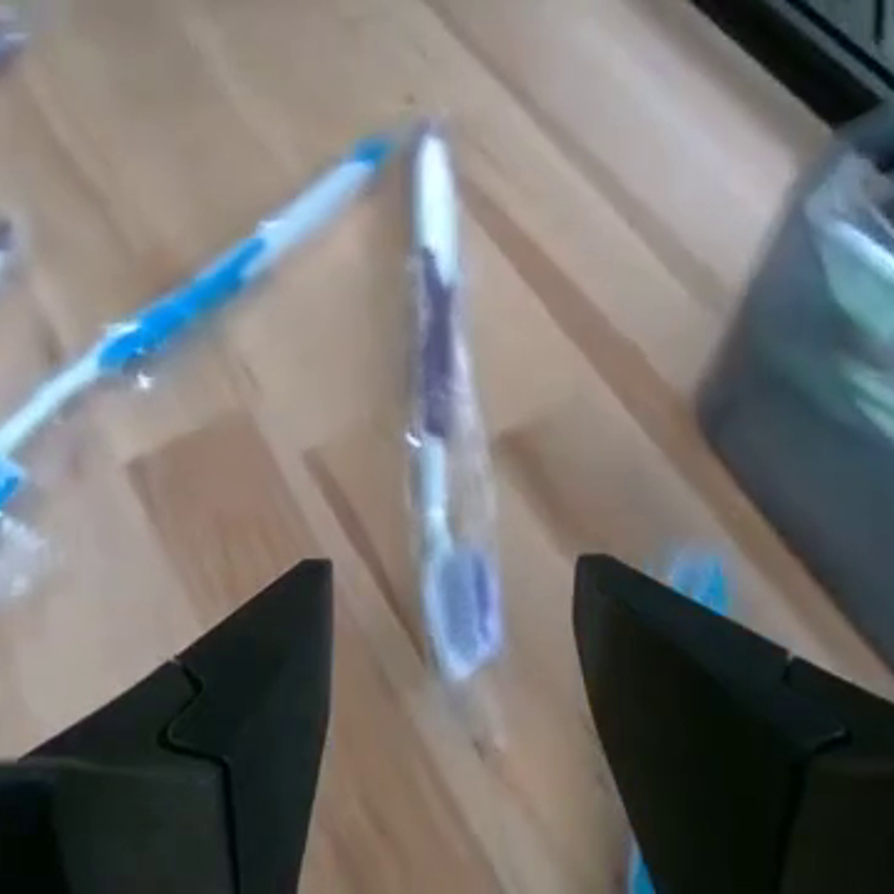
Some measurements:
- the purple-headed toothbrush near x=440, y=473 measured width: 1.9 centimeters.
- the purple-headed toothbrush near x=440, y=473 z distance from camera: 21.5 centimeters.
